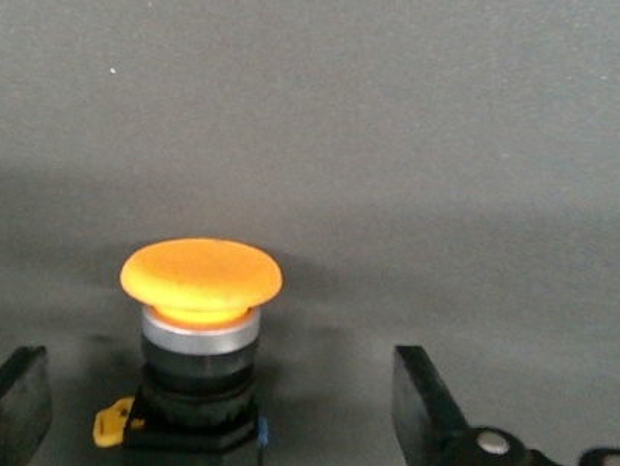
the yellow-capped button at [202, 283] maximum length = 3.8 cm
